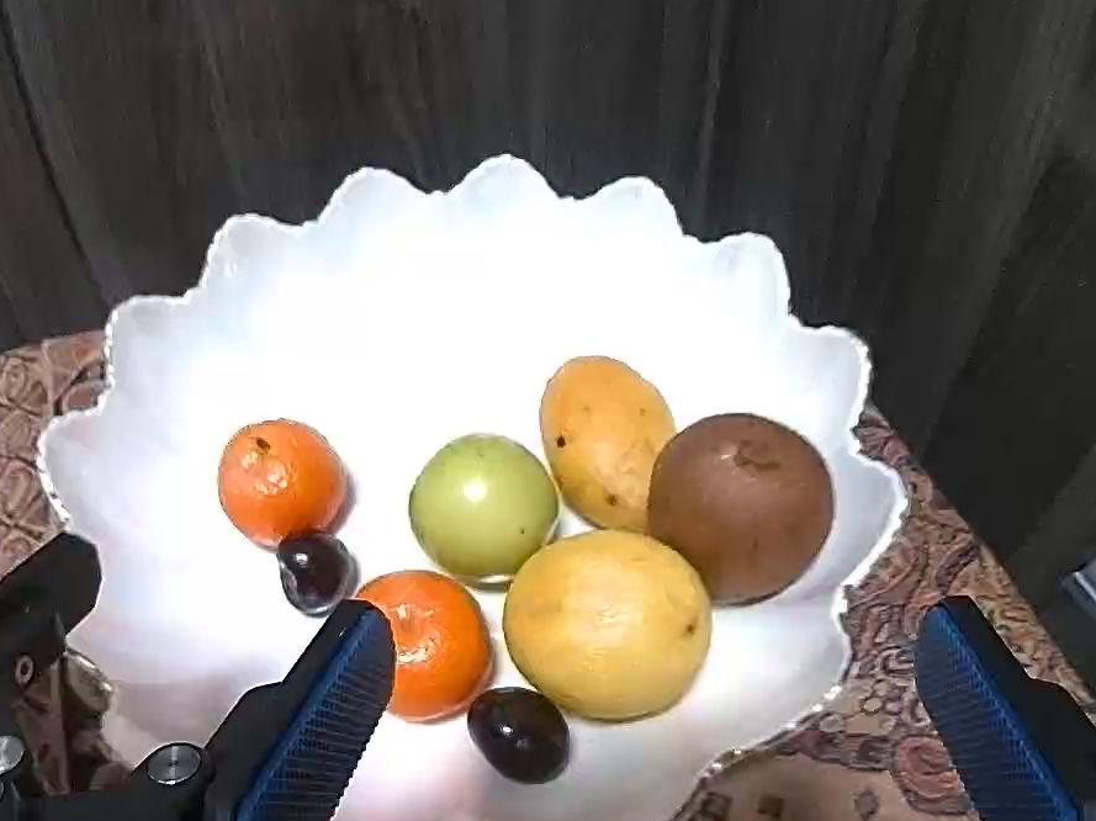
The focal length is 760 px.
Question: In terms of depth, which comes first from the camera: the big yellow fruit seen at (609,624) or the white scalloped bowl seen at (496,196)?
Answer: The closer one is the big yellow fruit.

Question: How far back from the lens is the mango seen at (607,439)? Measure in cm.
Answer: 25.7 cm.

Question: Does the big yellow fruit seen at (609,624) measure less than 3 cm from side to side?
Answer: no

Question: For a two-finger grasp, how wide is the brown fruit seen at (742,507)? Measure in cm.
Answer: Something like 5.4 cm.

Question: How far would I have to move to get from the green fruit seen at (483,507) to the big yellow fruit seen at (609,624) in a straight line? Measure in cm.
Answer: Estimated: 5.9 cm.

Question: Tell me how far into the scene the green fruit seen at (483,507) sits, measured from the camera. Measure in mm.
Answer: The green fruit seen at (483,507) sits about 225 mm away.

